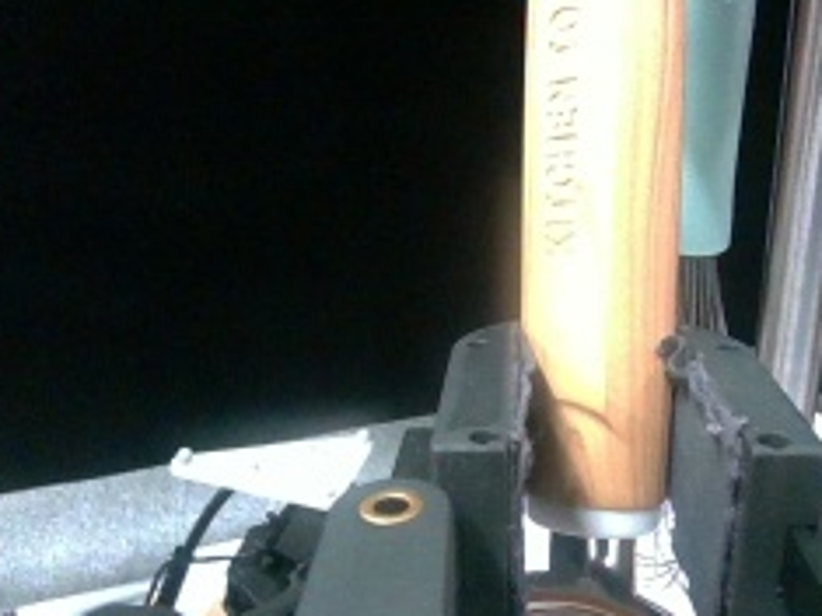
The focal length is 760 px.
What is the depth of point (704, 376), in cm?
9.2
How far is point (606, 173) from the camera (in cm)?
10.3
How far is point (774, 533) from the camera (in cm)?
7.7
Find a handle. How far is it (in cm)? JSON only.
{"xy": [606, 5], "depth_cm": 10.0}
